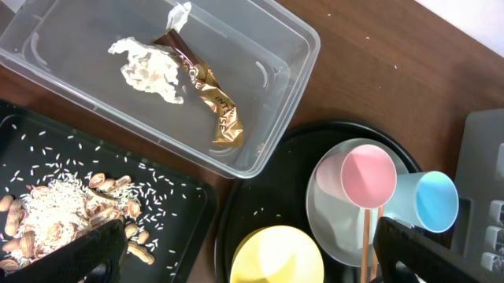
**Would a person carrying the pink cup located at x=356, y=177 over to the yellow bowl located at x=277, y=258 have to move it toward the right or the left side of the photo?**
left

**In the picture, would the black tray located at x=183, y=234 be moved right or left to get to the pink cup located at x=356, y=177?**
right

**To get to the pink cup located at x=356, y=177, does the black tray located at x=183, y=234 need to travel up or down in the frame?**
up

